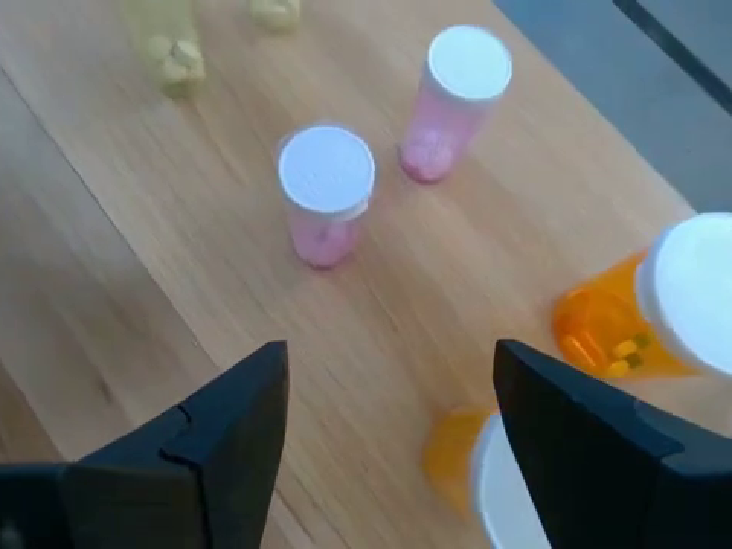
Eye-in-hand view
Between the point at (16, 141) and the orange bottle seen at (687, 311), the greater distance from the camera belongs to the point at (16, 141).
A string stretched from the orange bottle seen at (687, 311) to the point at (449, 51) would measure 0.10 metres.
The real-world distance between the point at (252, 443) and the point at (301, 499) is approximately 0.10 metres.
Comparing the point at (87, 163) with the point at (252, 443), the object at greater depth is the point at (87, 163).
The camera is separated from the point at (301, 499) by 0.17 metres.
